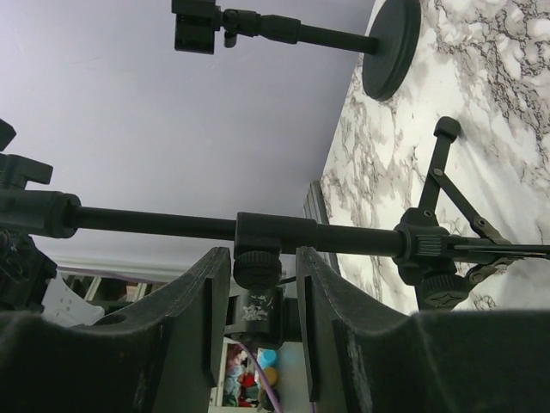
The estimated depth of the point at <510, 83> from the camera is 8 in.
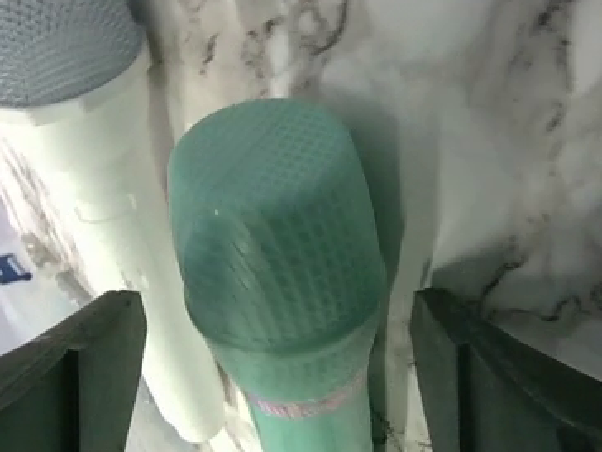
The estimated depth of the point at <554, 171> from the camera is 4 in.
